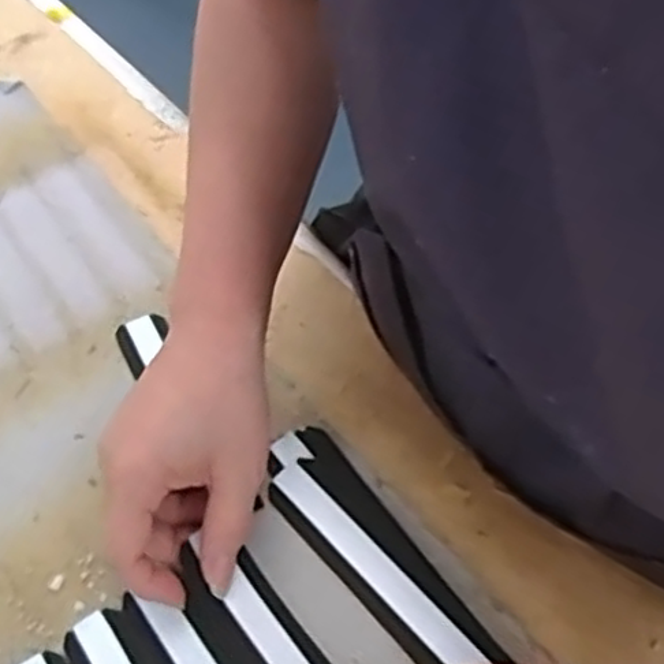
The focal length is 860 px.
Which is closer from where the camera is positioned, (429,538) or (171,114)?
(429,538)

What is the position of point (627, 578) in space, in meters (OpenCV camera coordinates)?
(0.129, 0.109, 0.425)

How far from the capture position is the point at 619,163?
0.20m

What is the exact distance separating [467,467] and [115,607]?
0.611 ft

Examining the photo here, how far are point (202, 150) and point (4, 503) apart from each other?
21.1 cm

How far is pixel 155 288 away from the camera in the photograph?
0.52 metres

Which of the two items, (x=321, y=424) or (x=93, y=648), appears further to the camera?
(x=321, y=424)

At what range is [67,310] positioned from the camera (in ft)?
1.67

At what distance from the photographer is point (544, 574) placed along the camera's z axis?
427 millimetres

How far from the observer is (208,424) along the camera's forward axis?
0.38 metres

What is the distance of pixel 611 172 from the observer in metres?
0.20

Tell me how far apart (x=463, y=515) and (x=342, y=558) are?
6.3 cm

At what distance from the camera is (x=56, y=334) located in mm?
498

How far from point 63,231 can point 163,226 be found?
6.8 centimetres

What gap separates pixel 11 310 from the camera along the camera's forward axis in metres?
0.51

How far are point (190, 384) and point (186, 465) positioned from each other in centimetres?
3.5

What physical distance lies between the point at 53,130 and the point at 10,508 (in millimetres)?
293

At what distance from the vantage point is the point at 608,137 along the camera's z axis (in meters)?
0.20

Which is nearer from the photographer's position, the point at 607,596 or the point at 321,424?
the point at 607,596

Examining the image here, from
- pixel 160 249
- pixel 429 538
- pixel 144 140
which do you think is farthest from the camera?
pixel 144 140

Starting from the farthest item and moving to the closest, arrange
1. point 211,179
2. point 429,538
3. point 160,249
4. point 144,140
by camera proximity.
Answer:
1. point 144,140
2. point 160,249
3. point 429,538
4. point 211,179

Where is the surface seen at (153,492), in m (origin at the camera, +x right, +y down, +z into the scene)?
(-0.078, 0.069, 0.371)

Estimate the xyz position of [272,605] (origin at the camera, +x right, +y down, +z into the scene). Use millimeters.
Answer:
(-29, 122, 399)
